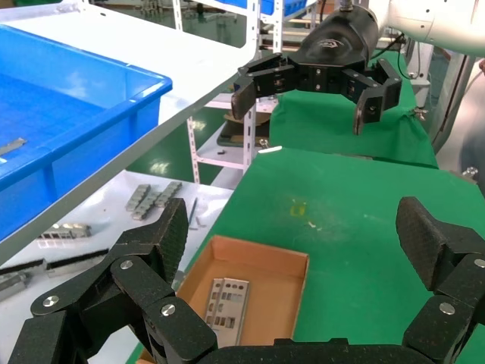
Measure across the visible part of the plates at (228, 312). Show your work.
True size ≈ 6.1 cm
Edge pixels: (206, 308), (243, 315)
Size in pixels = √((243 − 206)² + (315 − 308)²) = 38 px
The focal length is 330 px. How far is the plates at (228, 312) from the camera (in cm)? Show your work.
Depth = focal length × true size ÷ size in pixels = 330 × 6.1 ÷ 38 = 53.0 cm
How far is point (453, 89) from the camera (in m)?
1.70
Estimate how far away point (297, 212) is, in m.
0.74
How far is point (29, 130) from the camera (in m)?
0.39
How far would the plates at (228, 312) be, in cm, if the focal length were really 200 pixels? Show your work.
Depth = focal length × true size ÷ size in pixels = 200 × 6.1 ÷ 38 = 32.1 cm
